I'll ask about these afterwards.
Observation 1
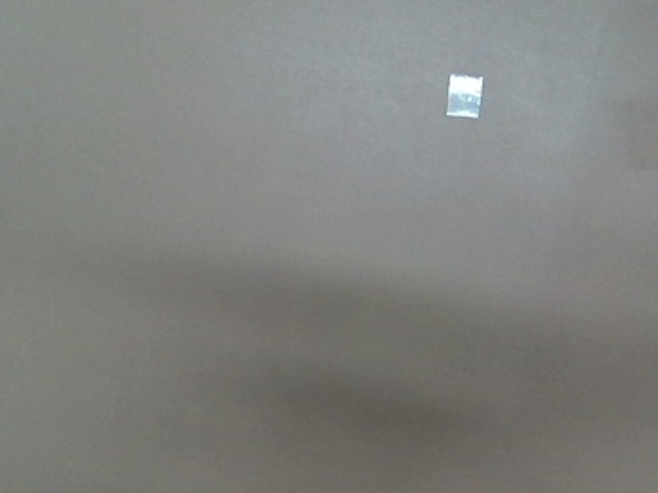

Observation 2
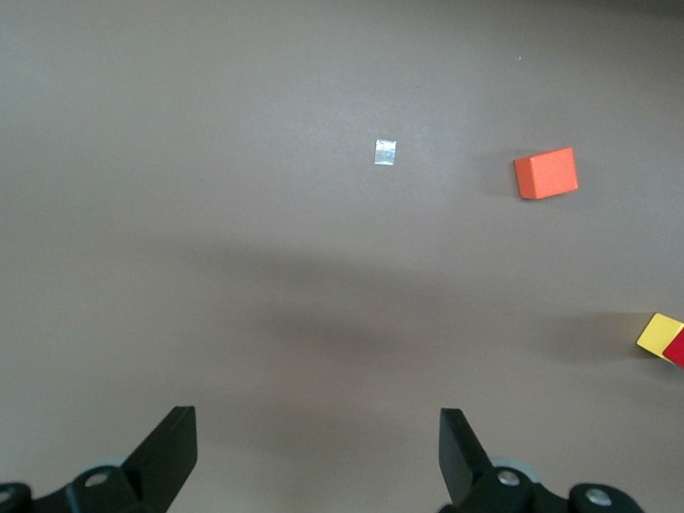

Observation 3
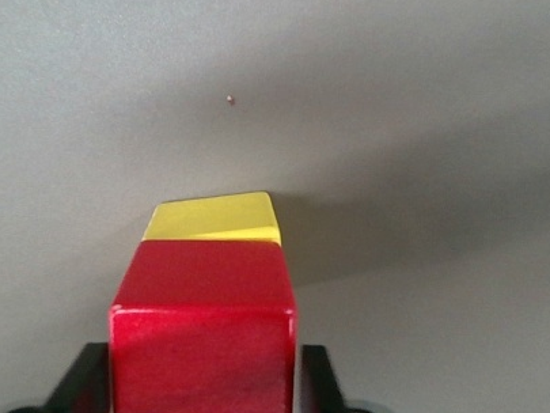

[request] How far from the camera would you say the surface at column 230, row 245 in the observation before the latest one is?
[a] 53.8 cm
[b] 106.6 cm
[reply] a
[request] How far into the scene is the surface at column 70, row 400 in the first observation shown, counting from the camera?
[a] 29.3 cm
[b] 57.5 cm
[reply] b
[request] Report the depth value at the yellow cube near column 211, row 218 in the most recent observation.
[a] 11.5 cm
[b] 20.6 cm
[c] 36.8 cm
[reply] b
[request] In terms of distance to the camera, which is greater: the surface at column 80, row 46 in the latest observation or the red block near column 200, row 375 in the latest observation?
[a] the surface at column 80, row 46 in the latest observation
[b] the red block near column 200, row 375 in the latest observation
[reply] a
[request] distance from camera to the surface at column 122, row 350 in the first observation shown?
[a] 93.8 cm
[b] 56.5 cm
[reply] b
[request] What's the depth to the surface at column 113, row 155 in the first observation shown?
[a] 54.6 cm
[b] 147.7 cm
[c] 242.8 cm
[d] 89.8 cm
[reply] a
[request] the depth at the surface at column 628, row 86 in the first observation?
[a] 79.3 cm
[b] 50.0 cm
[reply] b
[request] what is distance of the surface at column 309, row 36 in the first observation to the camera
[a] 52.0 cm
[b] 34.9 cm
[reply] a
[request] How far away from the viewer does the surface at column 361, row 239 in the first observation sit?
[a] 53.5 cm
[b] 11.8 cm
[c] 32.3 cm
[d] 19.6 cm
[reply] a
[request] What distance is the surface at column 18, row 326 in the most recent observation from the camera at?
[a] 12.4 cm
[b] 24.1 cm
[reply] b
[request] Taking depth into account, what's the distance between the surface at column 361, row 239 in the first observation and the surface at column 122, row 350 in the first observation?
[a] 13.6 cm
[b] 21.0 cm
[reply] b
